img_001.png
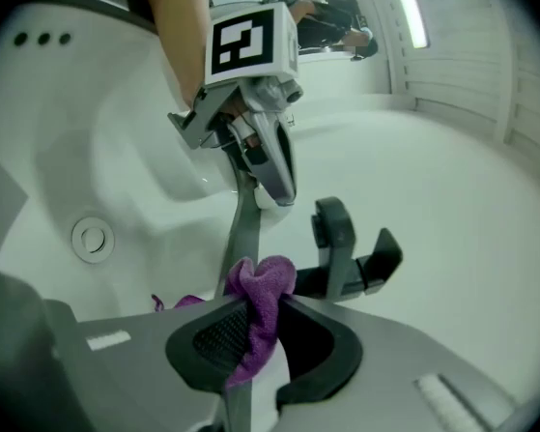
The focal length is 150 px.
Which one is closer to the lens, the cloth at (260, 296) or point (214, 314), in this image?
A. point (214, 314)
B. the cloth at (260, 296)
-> A. point (214, 314)
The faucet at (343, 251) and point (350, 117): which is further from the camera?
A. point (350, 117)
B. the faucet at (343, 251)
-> A. point (350, 117)
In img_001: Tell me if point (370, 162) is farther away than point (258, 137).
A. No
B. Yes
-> B. Yes
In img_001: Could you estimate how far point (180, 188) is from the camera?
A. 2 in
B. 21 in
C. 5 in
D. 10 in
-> D. 10 in
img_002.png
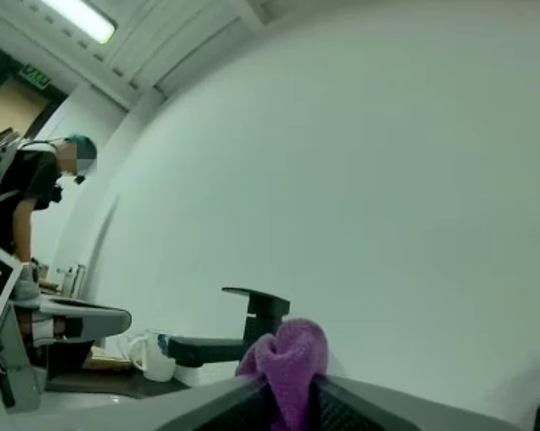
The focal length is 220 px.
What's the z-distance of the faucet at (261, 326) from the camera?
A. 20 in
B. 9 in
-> B. 9 in
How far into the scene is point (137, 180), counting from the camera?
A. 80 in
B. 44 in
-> B. 44 in
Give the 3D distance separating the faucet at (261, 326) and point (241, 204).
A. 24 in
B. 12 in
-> B. 12 in
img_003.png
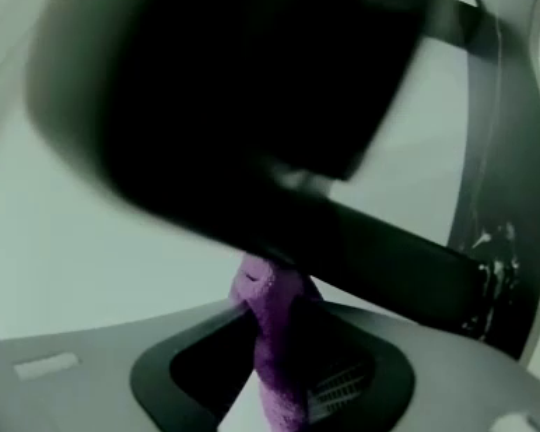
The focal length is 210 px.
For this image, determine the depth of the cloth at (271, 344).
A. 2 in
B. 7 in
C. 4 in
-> C. 4 in
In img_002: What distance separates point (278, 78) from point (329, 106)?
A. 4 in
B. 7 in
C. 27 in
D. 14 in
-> D. 14 in
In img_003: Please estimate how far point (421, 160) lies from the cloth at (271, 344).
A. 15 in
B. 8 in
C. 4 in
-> B. 8 in
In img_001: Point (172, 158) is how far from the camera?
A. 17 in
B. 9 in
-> B. 9 in
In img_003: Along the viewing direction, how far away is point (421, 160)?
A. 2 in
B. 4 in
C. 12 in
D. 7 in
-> D. 7 in
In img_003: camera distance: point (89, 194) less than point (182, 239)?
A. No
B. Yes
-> A. No
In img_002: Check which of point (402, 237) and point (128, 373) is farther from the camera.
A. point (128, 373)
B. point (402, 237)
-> A. point (128, 373)
